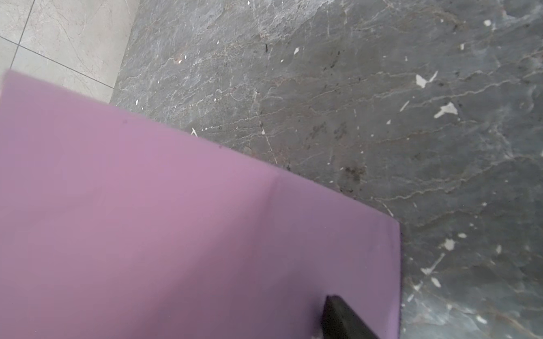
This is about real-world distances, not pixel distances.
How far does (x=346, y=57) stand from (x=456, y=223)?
0.132 m

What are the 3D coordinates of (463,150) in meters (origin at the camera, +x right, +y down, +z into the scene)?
(0.105, -0.011, 0.169)

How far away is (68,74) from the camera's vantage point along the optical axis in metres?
0.546

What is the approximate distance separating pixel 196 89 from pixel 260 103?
4.85 inches

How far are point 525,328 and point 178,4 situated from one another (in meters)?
0.522

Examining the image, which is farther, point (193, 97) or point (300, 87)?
point (193, 97)

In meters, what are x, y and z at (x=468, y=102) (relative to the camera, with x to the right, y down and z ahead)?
(0.111, -0.037, 0.172)

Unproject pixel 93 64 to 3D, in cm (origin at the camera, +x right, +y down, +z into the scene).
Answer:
(-42.4, -23.4, 58.2)

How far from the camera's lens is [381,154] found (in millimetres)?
194

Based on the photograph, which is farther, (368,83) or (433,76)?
(368,83)

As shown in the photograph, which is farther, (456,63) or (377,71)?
(377,71)

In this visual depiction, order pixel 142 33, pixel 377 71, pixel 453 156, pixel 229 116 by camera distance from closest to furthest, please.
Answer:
pixel 453 156 → pixel 377 71 → pixel 229 116 → pixel 142 33

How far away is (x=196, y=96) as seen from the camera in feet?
1.126

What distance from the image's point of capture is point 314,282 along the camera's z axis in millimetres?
101

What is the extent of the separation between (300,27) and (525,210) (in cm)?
20.4

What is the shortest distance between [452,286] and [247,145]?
17.9cm

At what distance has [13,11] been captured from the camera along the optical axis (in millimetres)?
457

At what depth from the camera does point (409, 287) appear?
17.1cm

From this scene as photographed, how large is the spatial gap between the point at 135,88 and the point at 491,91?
496 millimetres

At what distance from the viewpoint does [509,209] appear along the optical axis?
6.07 inches

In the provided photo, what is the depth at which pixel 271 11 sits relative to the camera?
0.289 m

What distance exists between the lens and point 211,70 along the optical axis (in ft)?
1.098

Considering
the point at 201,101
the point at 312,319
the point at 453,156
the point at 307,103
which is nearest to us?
the point at 312,319
